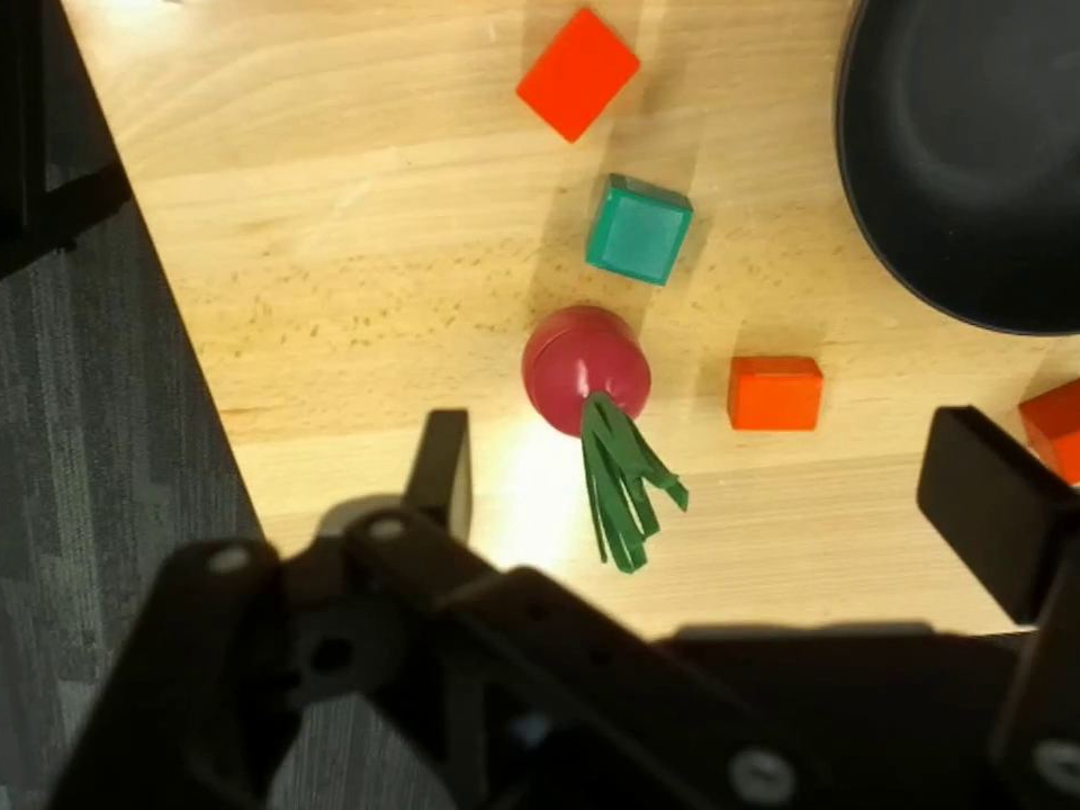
Q: If an object at the centre and the black bowl located at x=1060, y=125 were listed from right to left, would the black bowl located at x=1060, y=125 be listed before or after the centre object?
A: before
Q: Suppose the black bowl located at x=1060, y=125 gets nudged to the right in the picture; would it end up more centred?
A: no
